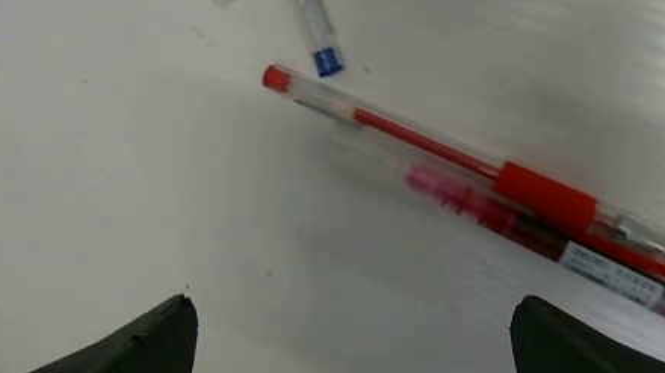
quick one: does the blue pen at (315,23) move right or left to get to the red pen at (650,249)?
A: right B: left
A
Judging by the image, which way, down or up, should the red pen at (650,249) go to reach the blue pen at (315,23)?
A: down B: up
B
